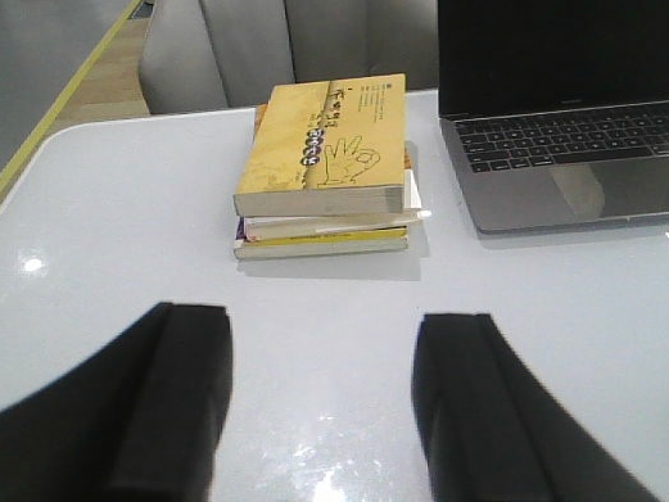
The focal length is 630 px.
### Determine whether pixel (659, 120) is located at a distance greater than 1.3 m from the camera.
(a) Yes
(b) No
b

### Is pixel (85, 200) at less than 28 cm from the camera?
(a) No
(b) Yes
a

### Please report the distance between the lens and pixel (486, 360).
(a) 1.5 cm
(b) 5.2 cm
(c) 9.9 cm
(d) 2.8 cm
c

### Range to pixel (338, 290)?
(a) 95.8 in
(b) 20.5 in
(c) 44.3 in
b

